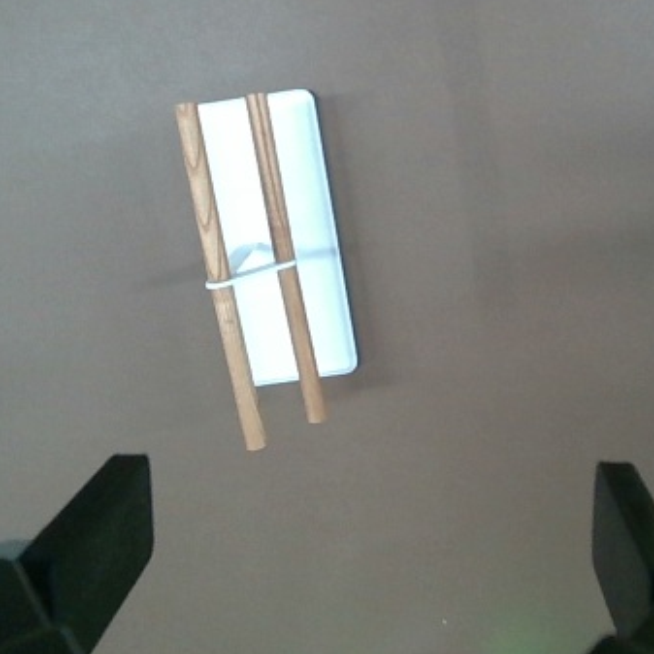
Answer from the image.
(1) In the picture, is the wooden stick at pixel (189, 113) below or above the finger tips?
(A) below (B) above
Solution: (B) above
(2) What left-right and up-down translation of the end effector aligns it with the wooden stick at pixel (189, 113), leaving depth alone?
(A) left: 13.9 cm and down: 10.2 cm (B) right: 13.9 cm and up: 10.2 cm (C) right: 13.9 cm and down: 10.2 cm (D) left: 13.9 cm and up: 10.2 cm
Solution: (D) left: 13.9 cm and up: 10.2 cm
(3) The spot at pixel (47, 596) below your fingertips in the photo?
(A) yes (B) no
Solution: (A) yes
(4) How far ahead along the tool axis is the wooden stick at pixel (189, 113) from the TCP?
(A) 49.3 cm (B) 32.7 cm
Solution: (B) 32.7 cm
